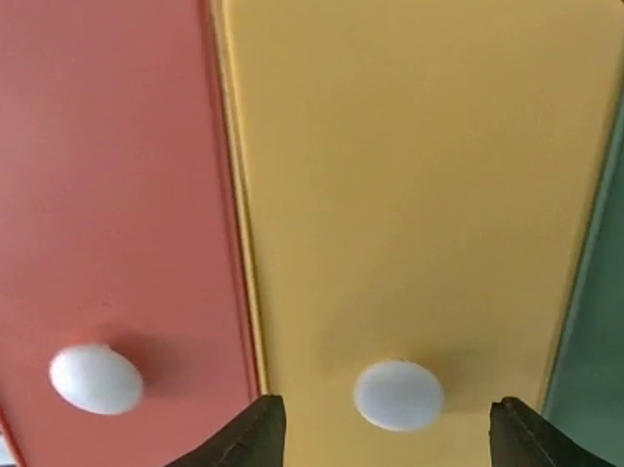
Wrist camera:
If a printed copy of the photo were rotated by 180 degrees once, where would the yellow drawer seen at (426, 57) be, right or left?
left

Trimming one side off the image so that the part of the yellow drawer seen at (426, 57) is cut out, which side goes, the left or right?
right

